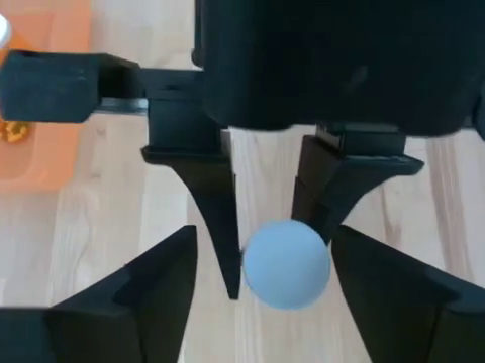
<question>Side offset from my fingertips to the orange bin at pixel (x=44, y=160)?</question>
<answer>18.7 cm to the left</answer>
<question>Side offset from my fingertips to the round white cap at pixel (x=287, y=260)?</question>
<answer>0.5 cm to the right</answer>
<question>By how much should the gripper move forward to bring its tips level with the orange bin?</question>
<answer>19.0 cm</answer>
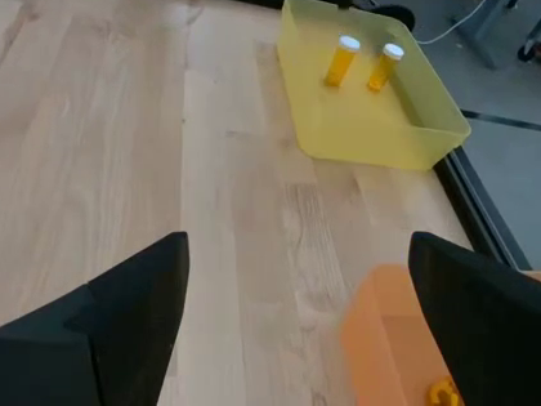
<question>Side offset from my fingertips to the orange bin at pixel (x=408, y=348)?</question>
<answer>11.0 cm to the right</answer>
<question>Side offset from my fingertips to the yellow bin at pixel (x=352, y=137)?</question>
<answer>8.7 cm to the right</answer>
<question>By how much should the gripper move forward to bring its tips level with the orange bin at pixel (x=408, y=348)?</question>
<answer>16.8 cm</answer>
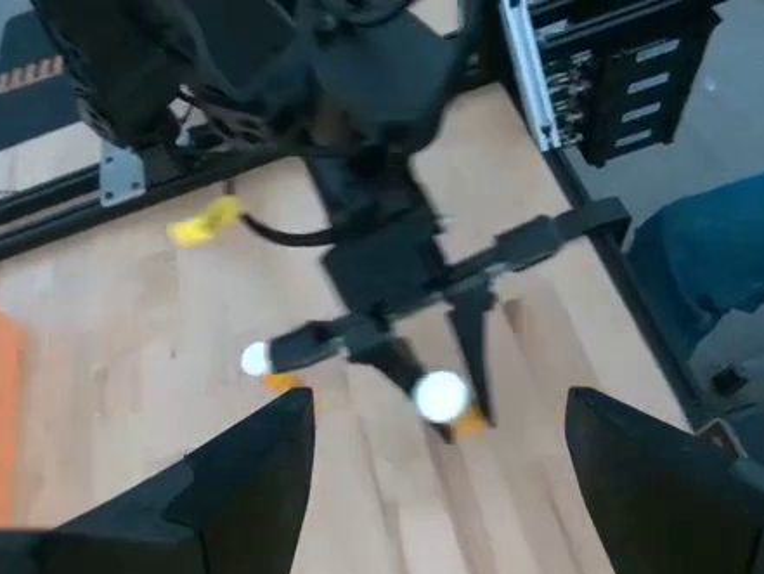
<question>By how much should the gripper move forward to bring its tips level with the round white cap at pixel (x=440, y=396)?</question>
<answer>15.6 cm</answer>
